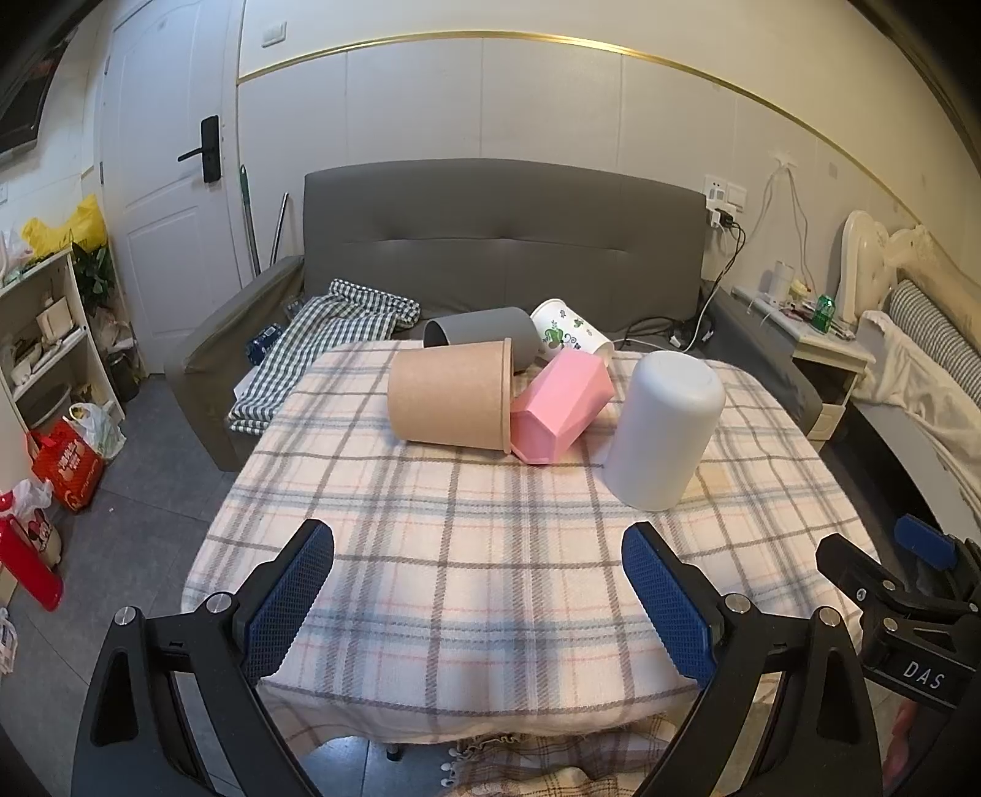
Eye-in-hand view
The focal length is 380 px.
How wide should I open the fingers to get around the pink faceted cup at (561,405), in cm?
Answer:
about 5.6 cm
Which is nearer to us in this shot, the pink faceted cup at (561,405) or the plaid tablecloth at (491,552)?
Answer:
the plaid tablecloth
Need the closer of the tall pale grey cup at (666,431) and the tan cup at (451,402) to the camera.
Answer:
the tall pale grey cup
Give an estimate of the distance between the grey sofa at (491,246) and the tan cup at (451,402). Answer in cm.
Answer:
about 79.1 cm
